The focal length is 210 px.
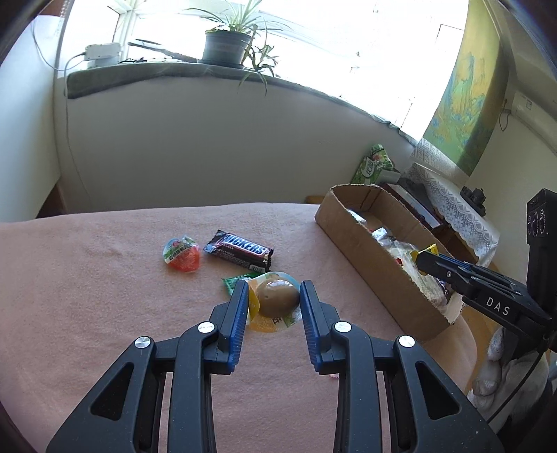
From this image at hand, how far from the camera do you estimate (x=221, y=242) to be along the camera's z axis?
0.24 metres

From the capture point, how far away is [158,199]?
628mm

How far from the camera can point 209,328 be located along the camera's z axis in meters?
0.08

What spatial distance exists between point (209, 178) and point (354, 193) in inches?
18.99

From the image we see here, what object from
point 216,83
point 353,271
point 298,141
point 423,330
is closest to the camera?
point 423,330

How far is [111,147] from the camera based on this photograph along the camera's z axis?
0.44 metres

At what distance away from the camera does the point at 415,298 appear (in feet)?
0.65

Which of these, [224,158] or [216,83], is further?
[224,158]

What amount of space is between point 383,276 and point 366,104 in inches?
71.84

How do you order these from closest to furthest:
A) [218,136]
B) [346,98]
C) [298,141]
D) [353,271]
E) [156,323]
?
[156,323], [353,271], [218,136], [298,141], [346,98]

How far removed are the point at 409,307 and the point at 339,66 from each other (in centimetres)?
164.8

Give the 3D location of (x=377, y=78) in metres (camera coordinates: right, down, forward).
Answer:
(0.865, -1.291, 1.303)

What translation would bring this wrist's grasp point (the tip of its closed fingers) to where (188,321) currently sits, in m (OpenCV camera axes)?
(-0.078, 0.047, 0.041)

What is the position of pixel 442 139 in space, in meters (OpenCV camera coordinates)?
(1.037, -0.570, 0.922)

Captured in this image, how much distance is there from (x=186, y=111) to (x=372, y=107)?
171.3cm

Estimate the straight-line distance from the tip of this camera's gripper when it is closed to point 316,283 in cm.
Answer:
12.9

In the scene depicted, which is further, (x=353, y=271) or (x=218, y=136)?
(x=218, y=136)

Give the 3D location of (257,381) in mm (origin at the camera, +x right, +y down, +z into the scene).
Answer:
(-14, 126, 148)

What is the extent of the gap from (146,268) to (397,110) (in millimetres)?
2288

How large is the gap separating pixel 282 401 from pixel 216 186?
0.67 meters

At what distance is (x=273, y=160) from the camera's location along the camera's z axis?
71.5 centimetres

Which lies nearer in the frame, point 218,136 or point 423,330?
point 423,330

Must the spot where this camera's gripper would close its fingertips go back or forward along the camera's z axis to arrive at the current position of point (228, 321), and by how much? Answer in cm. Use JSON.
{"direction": "back", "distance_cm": 4.8}

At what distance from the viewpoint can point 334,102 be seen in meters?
0.63

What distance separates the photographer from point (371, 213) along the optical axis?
408mm

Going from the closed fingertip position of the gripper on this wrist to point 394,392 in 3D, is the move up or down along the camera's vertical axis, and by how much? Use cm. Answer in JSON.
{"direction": "down", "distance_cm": 2.0}

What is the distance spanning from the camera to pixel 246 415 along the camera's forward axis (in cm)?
12.2
